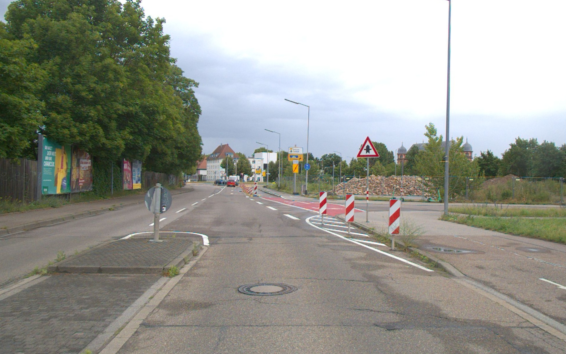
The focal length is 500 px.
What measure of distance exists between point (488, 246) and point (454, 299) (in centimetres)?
527

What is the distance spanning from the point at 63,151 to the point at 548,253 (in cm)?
2241

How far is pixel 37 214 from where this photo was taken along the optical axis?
18640mm

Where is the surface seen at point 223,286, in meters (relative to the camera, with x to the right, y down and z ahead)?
(-0.83, 1.47, 7.10)

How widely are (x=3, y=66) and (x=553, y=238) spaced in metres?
18.2

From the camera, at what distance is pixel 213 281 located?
749 cm

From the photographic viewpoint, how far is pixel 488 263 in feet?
29.5

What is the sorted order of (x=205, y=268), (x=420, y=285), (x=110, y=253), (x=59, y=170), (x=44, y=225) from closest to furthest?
(x=420, y=285), (x=205, y=268), (x=110, y=253), (x=44, y=225), (x=59, y=170)

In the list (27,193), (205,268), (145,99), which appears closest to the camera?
(205,268)

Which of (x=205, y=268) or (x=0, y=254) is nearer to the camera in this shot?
(x=205, y=268)

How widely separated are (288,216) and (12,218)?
10171 millimetres

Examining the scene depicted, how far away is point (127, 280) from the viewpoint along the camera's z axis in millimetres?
7608

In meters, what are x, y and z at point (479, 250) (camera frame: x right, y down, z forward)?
(4.19, 1.49, 10.70)

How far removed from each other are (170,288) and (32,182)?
57.9ft

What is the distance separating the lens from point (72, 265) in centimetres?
821

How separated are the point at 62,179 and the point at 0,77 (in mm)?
8097

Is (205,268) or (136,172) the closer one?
(205,268)

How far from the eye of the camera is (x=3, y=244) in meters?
11.9

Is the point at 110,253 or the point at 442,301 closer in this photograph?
the point at 442,301

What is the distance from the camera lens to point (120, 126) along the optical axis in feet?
100

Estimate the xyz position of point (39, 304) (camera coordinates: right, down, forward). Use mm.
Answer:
(-2956, 1477, 6178)

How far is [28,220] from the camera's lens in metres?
16.7

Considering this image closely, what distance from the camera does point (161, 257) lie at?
9.00m
